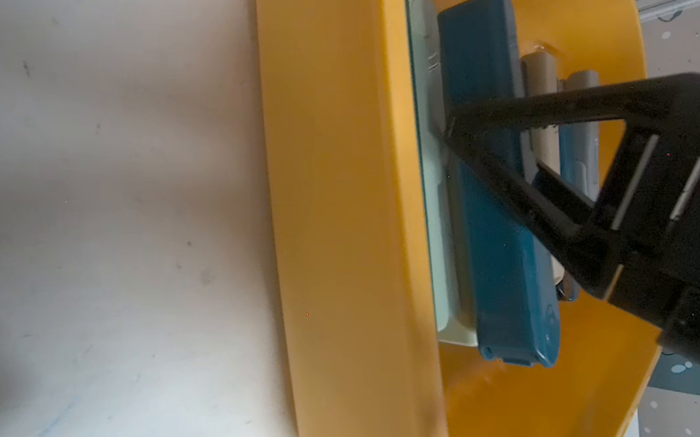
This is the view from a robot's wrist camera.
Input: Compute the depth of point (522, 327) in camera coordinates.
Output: 19.2 centimetres.
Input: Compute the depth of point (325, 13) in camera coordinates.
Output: 11.9 centimetres.
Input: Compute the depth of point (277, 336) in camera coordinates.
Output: 16.5 centimetres.
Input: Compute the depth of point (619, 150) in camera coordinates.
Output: 14.1 centimetres.
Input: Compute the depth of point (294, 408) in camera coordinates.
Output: 16.9 centimetres.
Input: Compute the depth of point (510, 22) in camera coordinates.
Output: 18.2 centimetres.
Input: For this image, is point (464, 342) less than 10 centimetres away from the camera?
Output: No.
